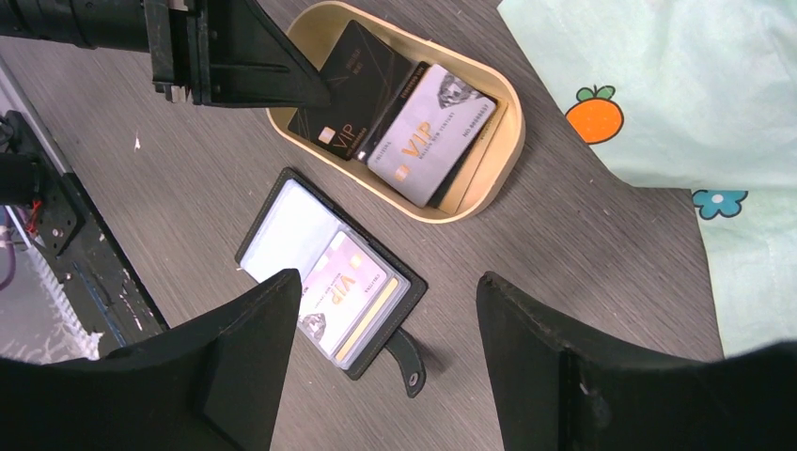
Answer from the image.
> With pixel x growing to the right, is the x of the wallet minus the x of the grey credit card near [441, 119] negative or positive?
negative
> Suppose I flip the picture like a mirror. Where does the wallet land relative to the grey credit card near [441, 119]: left or right?
right
> If you scatter-plot the objects' pixel coordinates on matplotlib's default y-up axes without inverting them, which of the grey credit card near [441, 119] or the wallet is plotted higher?
the wallet
> Scanning this photo from top to bottom, which of the wallet or the grey credit card near [441, 119] do you reach last?
the wallet
